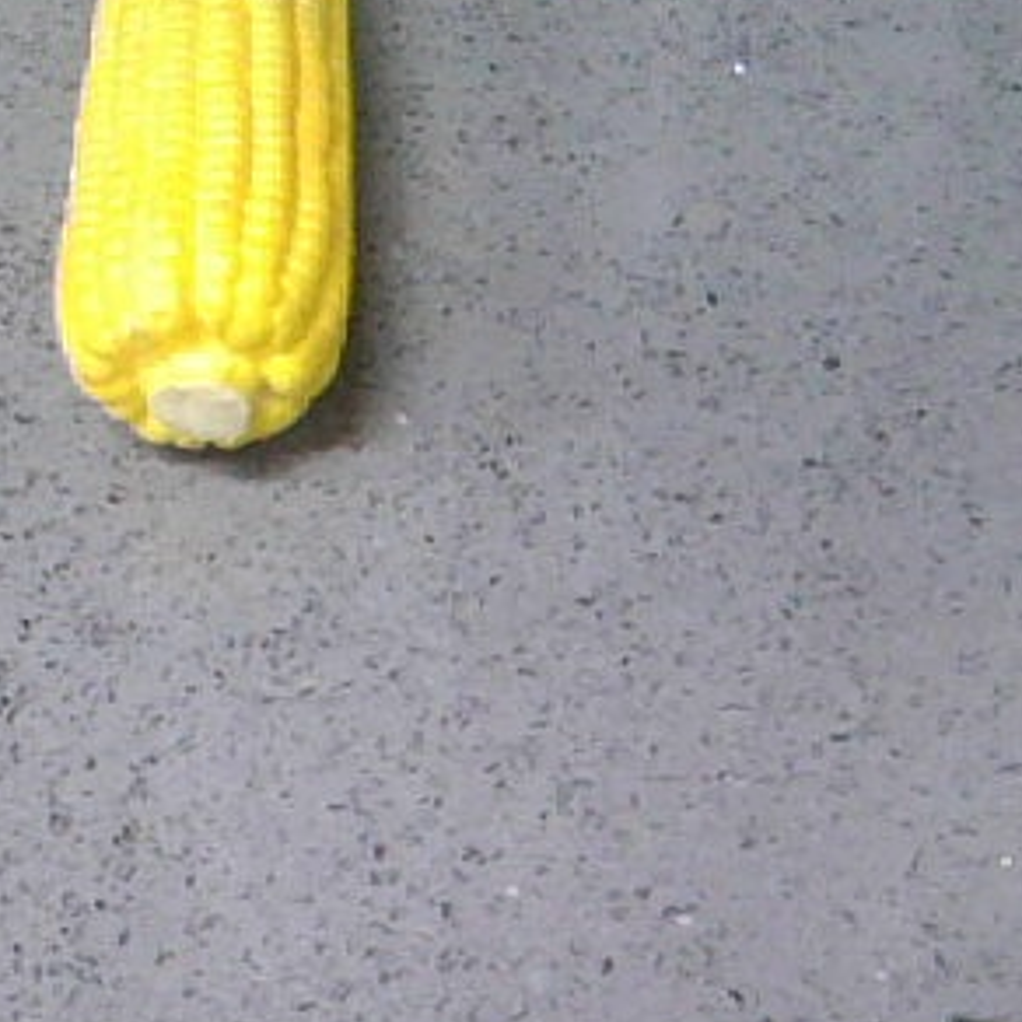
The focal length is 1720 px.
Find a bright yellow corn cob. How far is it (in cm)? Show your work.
Position in the image: (211, 183)
Edge pixels: (71, 197), (351, 197)
Span in the image = 351 - 71 = 280 px
Physical span ≈ 4.9 cm
Distance = focal length · physical span / span in the image = 1720 · 4.9 / 280 = 30.1 cm
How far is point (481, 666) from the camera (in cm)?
30.0
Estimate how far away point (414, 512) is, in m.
0.316
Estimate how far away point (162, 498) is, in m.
0.317
